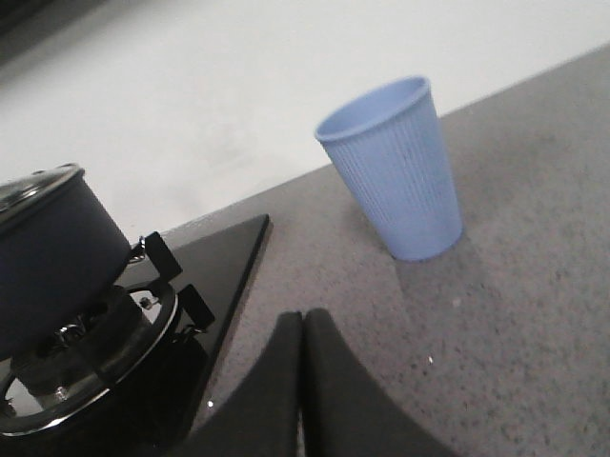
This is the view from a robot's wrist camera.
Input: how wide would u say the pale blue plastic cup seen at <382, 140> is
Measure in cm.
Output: Roughly 6.5 centimetres
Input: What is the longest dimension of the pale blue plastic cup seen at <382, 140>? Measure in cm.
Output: Roughly 12.2 centimetres
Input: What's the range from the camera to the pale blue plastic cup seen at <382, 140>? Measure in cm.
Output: Roughly 27.6 centimetres
